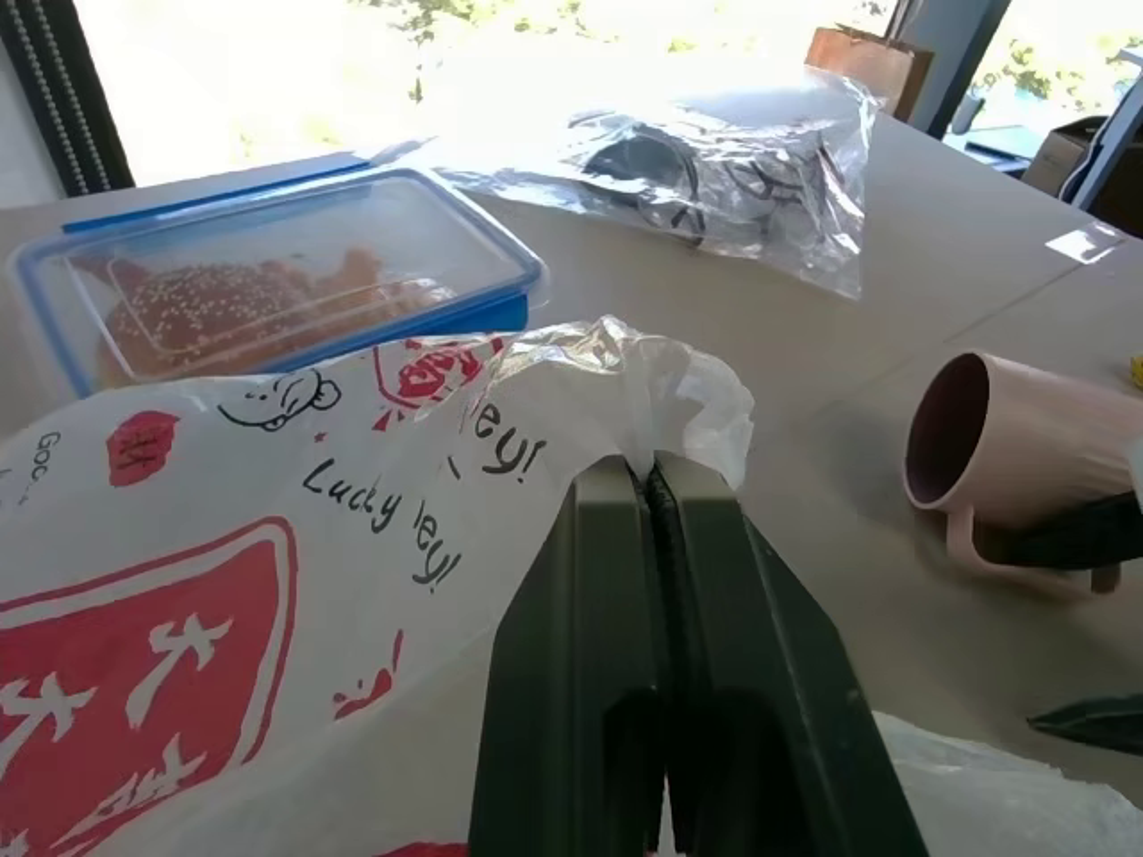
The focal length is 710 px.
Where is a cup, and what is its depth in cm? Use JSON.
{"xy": [1013, 445], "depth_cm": 28.7}
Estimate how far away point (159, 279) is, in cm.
29.3
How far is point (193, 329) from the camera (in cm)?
27.3
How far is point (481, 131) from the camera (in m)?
0.546
